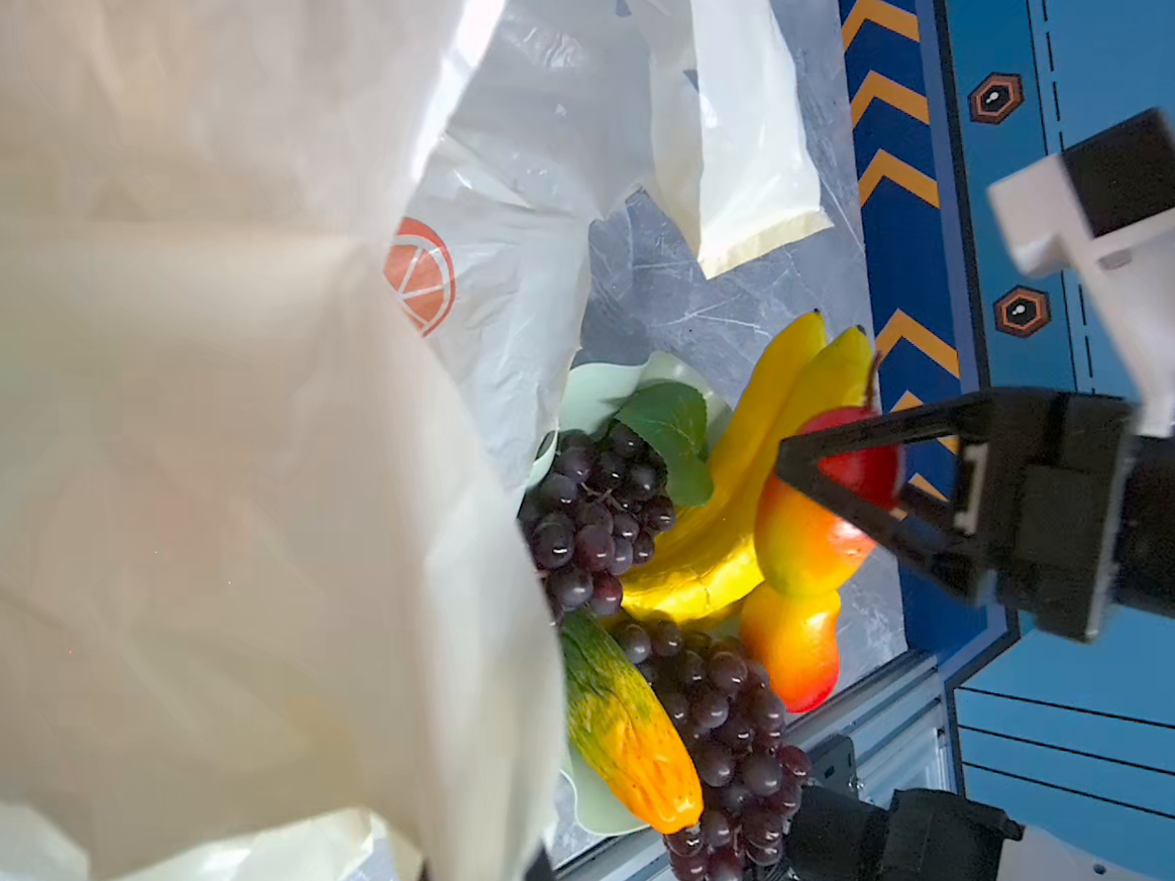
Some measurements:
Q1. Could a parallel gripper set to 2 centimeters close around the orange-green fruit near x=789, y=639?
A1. no

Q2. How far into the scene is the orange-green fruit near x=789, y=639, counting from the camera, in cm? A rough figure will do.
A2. approximately 36 centimeters

